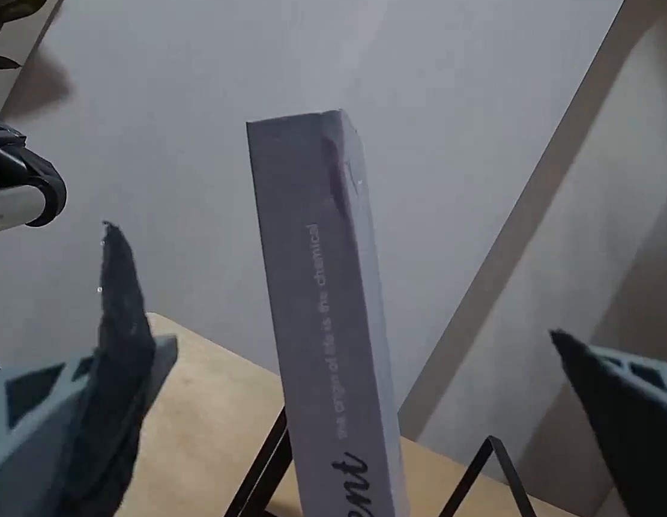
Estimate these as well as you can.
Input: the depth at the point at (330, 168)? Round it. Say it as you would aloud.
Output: Seventeen centimetres.
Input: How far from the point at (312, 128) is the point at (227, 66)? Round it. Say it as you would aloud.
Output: One hundred forty-six centimetres.
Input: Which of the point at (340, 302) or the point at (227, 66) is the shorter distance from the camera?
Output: The point at (340, 302).
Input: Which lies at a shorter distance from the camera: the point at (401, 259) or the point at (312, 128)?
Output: The point at (312, 128).
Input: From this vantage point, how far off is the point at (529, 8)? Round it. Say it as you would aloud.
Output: One hundred thirty-two centimetres.
